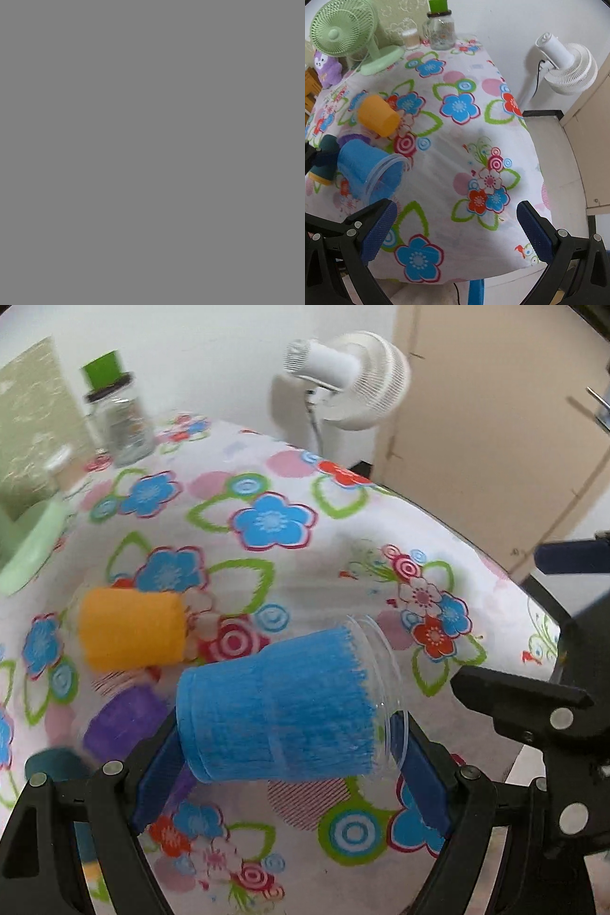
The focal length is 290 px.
which farther the purple cup at (122,719) vs the flowered table at (267,525)	The flowered table
which farther the orange cup at (131,628) vs the blue cup at (281,708)	The orange cup
which farther the spot at pixel (253,862) vs the spot at pixel (519,666)	The spot at pixel (519,666)
which farther the spot at pixel (175,659) vs the spot at pixel (312,484)	The spot at pixel (312,484)
which farther the spot at pixel (312,465) vs the spot at pixel (143,621)	The spot at pixel (312,465)
spatial distance the blue cup at (281,708) to the orange cup at (131,628)	136 millimeters
